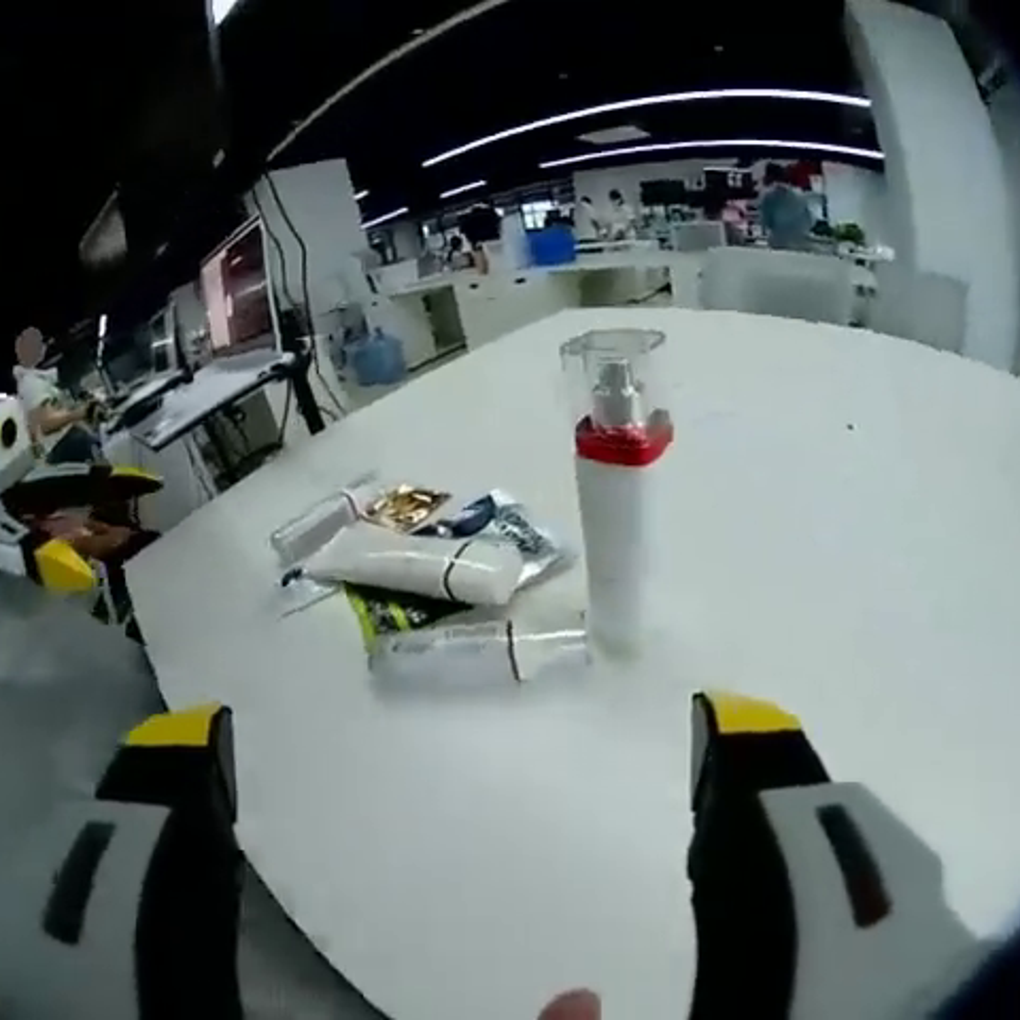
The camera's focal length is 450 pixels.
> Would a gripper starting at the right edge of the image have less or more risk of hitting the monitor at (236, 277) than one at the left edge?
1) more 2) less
2
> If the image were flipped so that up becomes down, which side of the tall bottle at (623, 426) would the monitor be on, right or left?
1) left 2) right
1
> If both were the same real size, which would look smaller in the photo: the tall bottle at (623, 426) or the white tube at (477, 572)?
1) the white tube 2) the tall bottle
1
